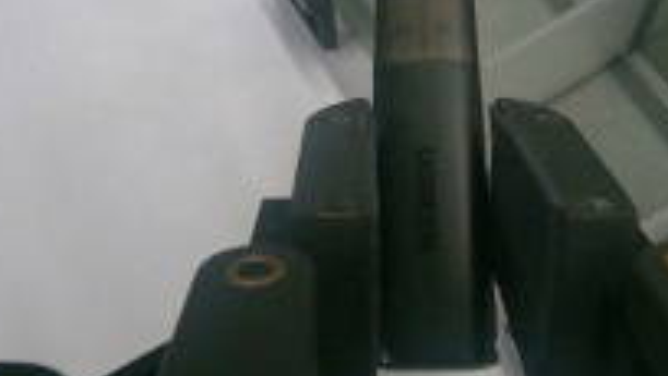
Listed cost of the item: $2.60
### Who's closer to the camera, the spot at (37, 119) or the dark USB stick located at (430, 184)? Answer in a sentence.
That would be the dark USB stick located at (430, 184).

### Give me the direct distance from the dark USB stick located at (430, 184) to the spot at (509, 70). Answer in a sentence.
I'd say 7.5 cm.

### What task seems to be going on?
The gripper seems to be grasping or holding a small USB device.

### Distance of the spot at (54, 263) from the lens? Tell me briefly.
Roughly 20.0 cm from the viewpoint.

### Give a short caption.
Gripper holding a UGREEN USB device

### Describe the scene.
A dark UGREEN USB device with a translucent cap sits upright between two black gripper fingers. Behind it is a plain pale surface on the left, with greyish-green panels and light edges at the upper right.

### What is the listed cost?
$2.60

